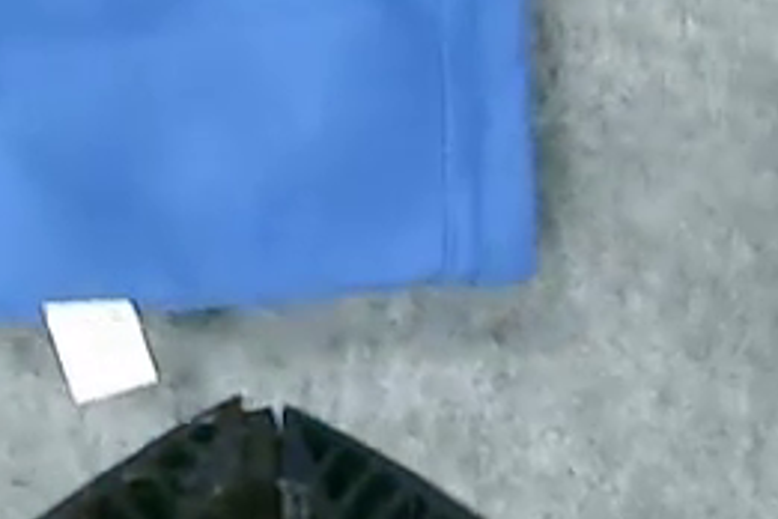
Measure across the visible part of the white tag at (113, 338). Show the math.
Actual size ≈ 1.7 cm
Endpoints: (58, 357), (143, 329)
Apparent size = √((143 - 58)² + (357 - 329)²) = 89 px
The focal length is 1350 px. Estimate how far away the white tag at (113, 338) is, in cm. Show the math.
Depth = focal length × actual size / apparent size = 1350 × 1.7 / 89 = 25.8 cm
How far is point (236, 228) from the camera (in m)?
0.235
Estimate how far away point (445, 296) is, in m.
0.266
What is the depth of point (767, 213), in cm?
27.6
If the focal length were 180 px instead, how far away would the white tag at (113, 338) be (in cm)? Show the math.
Depth = focal length × actual size / apparent size = 180 × 1.7 / 89 = 3.4 cm
